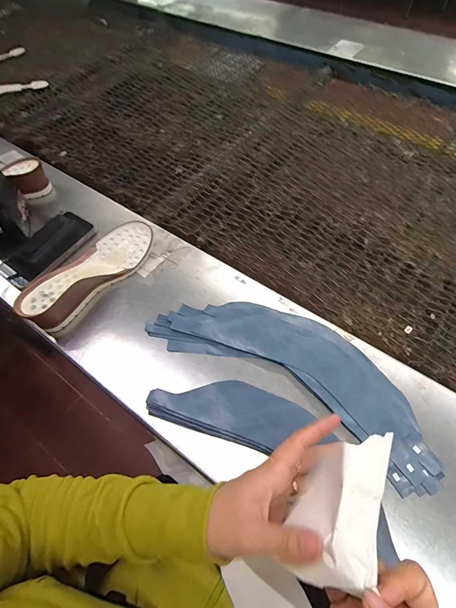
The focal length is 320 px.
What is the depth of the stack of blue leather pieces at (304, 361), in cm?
43.0
